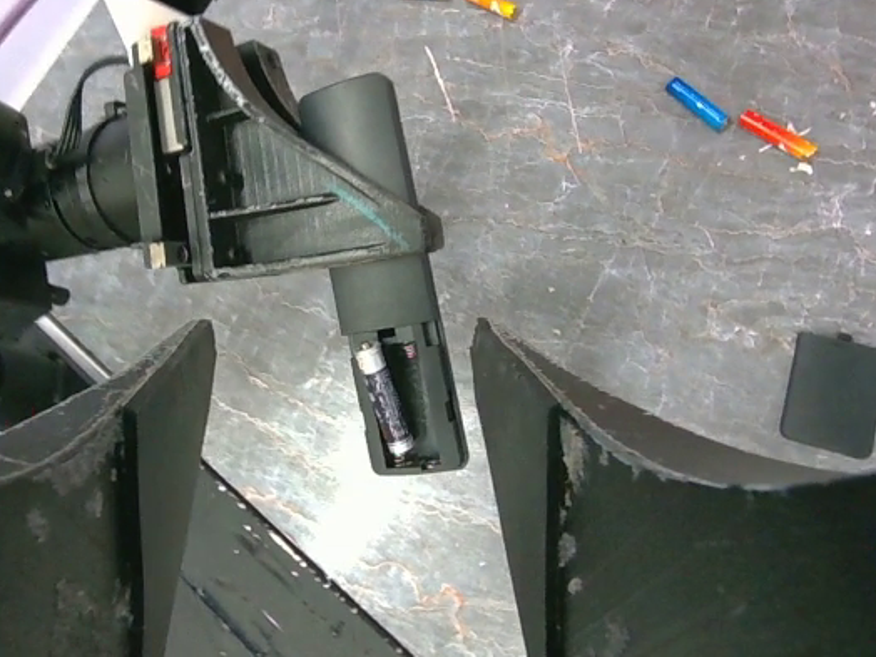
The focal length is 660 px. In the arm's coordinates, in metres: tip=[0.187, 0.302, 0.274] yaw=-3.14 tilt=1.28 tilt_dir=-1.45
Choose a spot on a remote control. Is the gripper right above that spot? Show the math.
Remote control: at (403, 358)
Where the gripper would land: (442, 399)
Gap right in the picture ≈ -0.013 m
Gap up in the picture ≈ 0.015 m
Picture right, in the arm's axes = (cos(yaw), sin(yaw)) = (cos(-3.14), sin(-3.14)) = (-1.000, -0.002)
Picture up, in the arm's axes = (-sin(yaw), cos(yaw)) = (0.002, -1.000)
Move = gap right * picture right + gap up * picture up = -0.013 * (-1.000, -0.002) + 0.015 * (0.002, -1.000) = (0.013, -0.015) m
Target = tip + move = (0.187, 0.302) + (0.013, -0.015) = (0.200, 0.287) m
Distance to move = sqrt(0.013^2 + (-0.015)^2) = 0.01985 m
Lined up (within 0.02 m)? 0.01985 < 0.02, so yes
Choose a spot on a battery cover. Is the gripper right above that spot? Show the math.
Battery cover: at (833, 393)
Where the gripper would land: (442, 399)
Gap right in the picture ≈ 0.164 m
Gap up in the picture ≈ 0.014 m
Picture right, in the arm's axes = (cos(yaw), sin(yaw)) = (cos(-3.14), sin(-3.14)) = (-1.000, -0.002)
Picture up, in the arm's axes = (-sin(yaw), cos(yaw)) = (0.002, -1.000)
Move = gap right * picture right + gap up * picture up = 0.164 * (-1.000, -0.002) + 0.014 * (0.002, -1.000) = (-0.164, -0.014) m
Target = tip + move = (0.187, 0.302) + (-0.164, -0.014) = (0.023, 0.288) m
Distance to move = sqrt((-0.164)^2 + (-0.014)^2) = 0.165 m
Lined up (within 0.02 m)? 0.165 >= 0.02, so no
